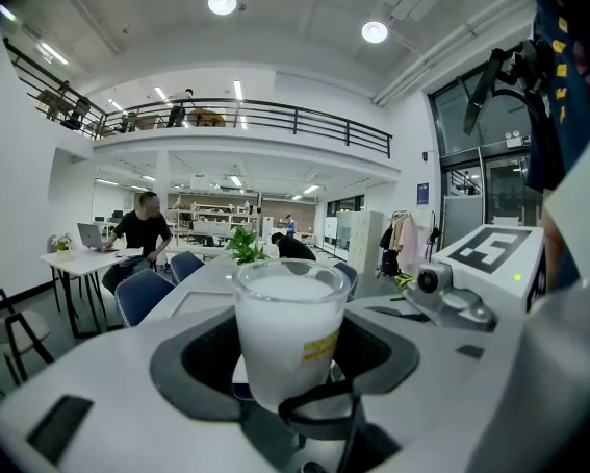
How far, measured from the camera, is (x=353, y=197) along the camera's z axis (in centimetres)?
558.9

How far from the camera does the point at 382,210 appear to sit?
412.9 cm

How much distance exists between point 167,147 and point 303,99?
3.31m

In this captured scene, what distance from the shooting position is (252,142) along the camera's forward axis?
2701 millimetres

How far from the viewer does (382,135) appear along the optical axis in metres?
3.53

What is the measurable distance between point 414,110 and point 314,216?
4921 mm

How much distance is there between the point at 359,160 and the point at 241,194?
8.827 feet

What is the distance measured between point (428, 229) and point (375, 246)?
1.72 metres

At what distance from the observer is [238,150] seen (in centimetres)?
267.1

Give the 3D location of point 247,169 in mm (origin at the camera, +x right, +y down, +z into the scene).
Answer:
(-1417, -2002, 4311)

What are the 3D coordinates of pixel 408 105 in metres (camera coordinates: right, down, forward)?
(2.894, -3.231, 2.728)

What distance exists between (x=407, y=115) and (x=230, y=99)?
13.981 feet

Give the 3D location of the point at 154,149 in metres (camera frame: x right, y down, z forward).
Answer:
(-2.872, -1.773, 2.263)

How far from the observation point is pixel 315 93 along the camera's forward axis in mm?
3117

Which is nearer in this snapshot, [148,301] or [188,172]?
[148,301]

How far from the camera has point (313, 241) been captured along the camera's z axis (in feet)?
21.59

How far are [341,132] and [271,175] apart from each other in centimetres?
254.3

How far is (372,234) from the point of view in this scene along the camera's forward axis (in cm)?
407.9

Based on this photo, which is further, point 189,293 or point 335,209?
point 335,209

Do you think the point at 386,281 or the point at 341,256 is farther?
the point at 341,256

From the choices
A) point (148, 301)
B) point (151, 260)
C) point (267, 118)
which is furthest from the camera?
point (267, 118)

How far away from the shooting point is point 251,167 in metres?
4.17

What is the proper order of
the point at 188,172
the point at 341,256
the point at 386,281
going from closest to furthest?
the point at 386,281 → the point at 188,172 → the point at 341,256
